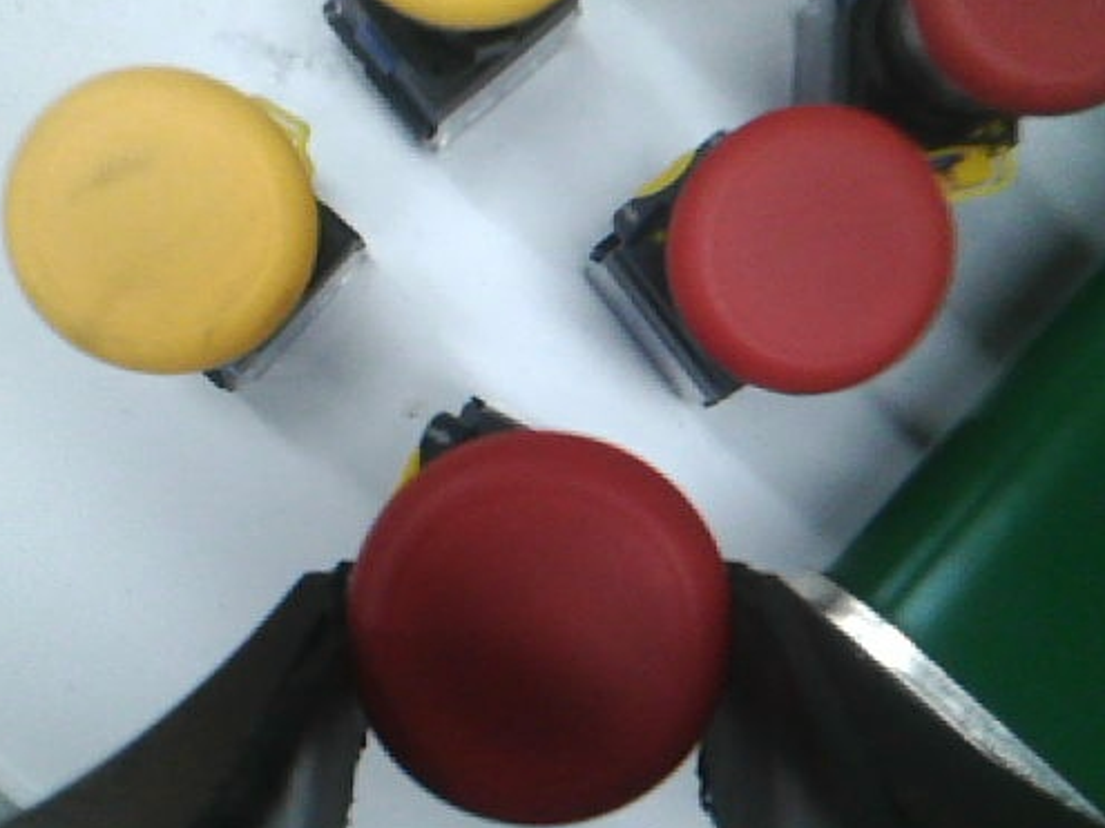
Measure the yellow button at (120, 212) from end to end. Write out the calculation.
True span: about 3.8 cm
Edge pixels: (7, 194), (315, 245)
Span in pixels = sqrt((315 - 7)^2 + (245 - 194)^2) = 312 px
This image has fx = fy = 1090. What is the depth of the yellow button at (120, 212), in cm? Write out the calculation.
Distance from the camera = focal length * true span / span in pixels = 1090 * 3.8 / 312 = 13.3 cm
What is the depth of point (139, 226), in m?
0.138
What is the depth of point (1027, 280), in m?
0.226
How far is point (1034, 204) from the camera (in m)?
0.225
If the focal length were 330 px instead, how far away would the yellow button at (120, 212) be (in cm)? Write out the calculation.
Distance from the camera = focal length * true span / span in pixels = 330 * 3.8 / 312 = 4.0 cm
